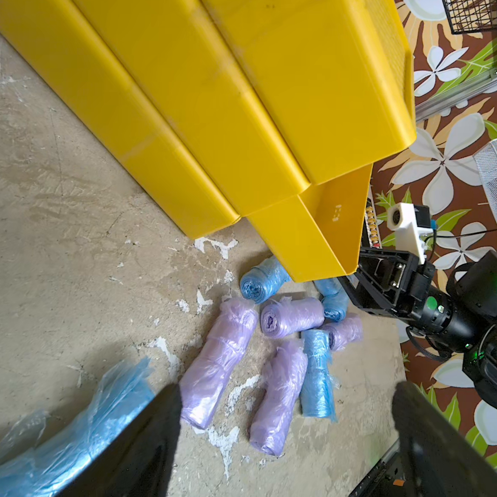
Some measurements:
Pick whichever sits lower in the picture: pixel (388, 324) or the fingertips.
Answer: The fingertips
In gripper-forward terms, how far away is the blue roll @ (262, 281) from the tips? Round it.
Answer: 8 inches
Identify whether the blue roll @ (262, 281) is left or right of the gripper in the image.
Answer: Left
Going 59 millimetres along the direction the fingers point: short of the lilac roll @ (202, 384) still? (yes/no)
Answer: Yes
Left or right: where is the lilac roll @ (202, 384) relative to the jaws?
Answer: Left
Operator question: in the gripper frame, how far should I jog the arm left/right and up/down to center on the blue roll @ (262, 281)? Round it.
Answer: Left by 1 inch; down by 4 inches
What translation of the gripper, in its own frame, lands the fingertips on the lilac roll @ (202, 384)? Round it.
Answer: Left by 3 inches; down by 5 inches; forward by 4 inches
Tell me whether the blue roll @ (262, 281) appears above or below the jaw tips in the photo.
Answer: Above
